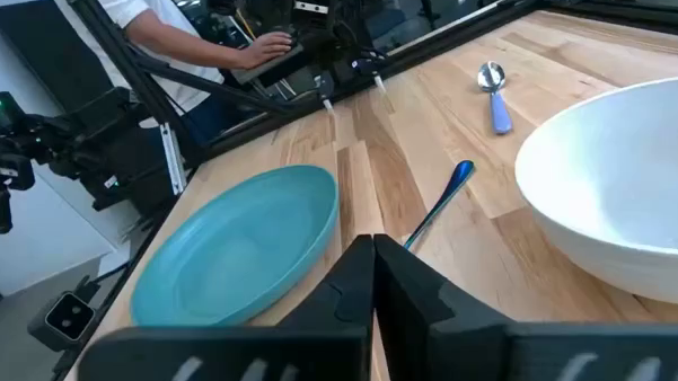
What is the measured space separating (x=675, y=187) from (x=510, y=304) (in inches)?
4.76

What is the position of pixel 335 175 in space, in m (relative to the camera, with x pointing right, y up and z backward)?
(-0.004, 0.020, -0.482)

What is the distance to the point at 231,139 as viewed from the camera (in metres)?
0.79

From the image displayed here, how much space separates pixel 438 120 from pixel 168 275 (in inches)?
14.99

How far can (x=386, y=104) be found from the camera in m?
0.61

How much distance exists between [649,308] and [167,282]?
421 mm

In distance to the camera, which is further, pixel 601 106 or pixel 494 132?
pixel 494 132

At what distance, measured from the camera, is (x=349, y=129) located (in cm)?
58.9

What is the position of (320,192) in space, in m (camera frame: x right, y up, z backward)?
(-0.021, -0.002, -0.424)

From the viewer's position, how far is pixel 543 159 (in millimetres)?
224

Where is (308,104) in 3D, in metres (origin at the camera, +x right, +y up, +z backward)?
(-0.061, 0.174, -0.740)

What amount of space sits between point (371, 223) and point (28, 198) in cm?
345.5

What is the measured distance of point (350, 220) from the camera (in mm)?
380

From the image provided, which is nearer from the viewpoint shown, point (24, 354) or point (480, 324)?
point (480, 324)

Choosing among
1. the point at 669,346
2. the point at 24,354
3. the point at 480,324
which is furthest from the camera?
the point at 24,354

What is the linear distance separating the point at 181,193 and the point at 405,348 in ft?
2.31

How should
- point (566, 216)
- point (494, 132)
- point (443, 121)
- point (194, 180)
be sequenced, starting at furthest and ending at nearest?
point (194, 180)
point (443, 121)
point (494, 132)
point (566, 216)

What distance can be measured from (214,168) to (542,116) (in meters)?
0.58

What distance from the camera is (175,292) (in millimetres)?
395

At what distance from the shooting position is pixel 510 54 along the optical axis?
54.9cm

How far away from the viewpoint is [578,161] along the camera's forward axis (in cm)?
23.3

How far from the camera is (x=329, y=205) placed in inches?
15.26

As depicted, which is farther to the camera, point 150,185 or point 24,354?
point 24,354
